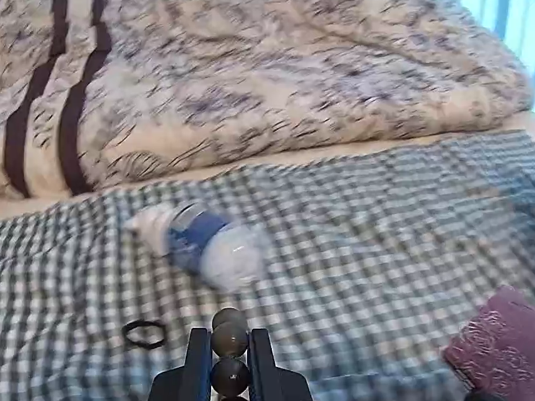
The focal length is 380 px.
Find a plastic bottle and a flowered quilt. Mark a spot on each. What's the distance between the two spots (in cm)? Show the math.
Plastic bottle: at (218, 249), depth ~ 33.2 cm
Flowered quilt: at (46, 76), depth ~ 57.6 cm
Gap in the image plane ~ 43.4 cm
Depth gap = 57.6 - 33.2 = 24.4 cm
Total distance = sqrt(gap in the image plane**2 + depth gap**2) = sqrt(43.4**2 + 24.4**2) = 49.8 cm
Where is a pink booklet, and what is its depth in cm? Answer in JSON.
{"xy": [507, 352], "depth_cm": 13.8}
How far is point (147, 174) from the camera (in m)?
0.502
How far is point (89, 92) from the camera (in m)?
0.550
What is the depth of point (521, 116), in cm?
61.3
